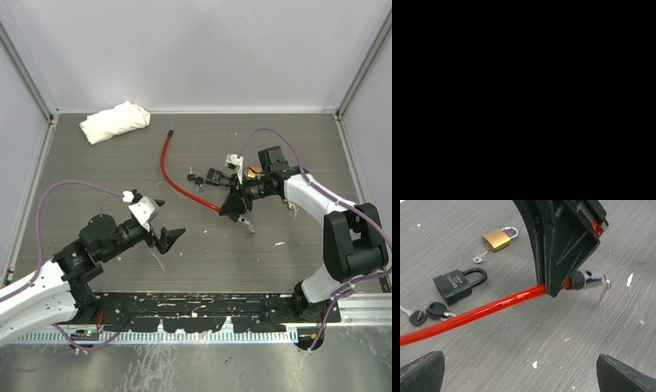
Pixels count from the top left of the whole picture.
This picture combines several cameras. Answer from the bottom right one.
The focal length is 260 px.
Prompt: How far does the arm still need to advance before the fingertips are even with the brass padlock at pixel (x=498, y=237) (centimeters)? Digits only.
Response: 38.1

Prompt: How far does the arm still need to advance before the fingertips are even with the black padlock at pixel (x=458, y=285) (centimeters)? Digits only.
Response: 25.2

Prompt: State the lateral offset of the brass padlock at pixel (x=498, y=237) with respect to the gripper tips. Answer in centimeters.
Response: 4.9 left

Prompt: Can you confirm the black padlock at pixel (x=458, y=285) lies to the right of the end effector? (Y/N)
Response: N

